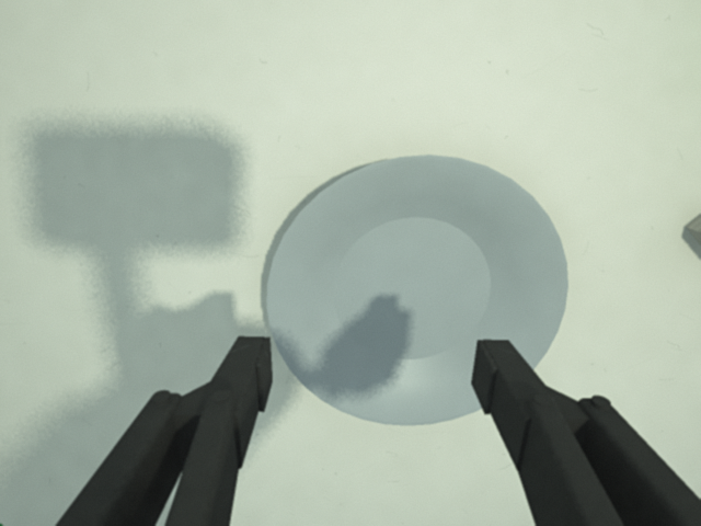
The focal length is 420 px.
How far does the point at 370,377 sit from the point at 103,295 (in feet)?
0.557

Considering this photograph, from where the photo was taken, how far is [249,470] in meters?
0.305

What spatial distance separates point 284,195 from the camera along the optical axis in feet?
0.758

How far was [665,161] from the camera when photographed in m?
0.227

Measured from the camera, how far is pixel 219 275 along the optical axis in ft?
0.814

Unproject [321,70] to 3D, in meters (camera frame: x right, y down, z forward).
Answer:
(-0.014, -0.095, 0.208)

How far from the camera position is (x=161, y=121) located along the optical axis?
21.6cm

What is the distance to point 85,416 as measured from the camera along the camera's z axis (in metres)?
0.285

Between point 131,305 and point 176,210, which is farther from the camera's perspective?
point 131,305

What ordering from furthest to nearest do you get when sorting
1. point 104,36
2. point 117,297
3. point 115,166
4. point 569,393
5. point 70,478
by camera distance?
point 70,478 → point 569,393 → point 117,297 → point 115,166 → point 104,36

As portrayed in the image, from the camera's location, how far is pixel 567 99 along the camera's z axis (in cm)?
21.4

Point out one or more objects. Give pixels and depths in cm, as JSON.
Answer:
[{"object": "plate", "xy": [413, 286], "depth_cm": 24.8}]

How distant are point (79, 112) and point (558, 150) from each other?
0.819 ft

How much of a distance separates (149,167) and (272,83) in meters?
0.080

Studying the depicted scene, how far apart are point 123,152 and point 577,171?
9.59 inches

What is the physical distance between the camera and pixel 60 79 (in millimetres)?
208

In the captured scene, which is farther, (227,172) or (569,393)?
(569,393)

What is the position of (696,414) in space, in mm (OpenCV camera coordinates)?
(240, 105, 291)
